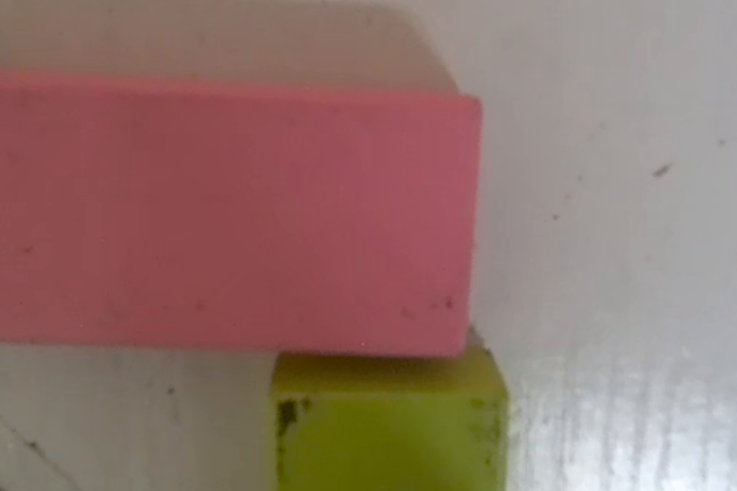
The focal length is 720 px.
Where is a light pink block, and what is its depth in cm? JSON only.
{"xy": [143, 212], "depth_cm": 7.9}
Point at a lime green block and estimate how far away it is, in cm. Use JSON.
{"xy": [385, 431], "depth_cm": 8.3}
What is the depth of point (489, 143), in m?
0.092
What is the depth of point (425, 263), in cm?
8.1
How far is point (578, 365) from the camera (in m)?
0.100
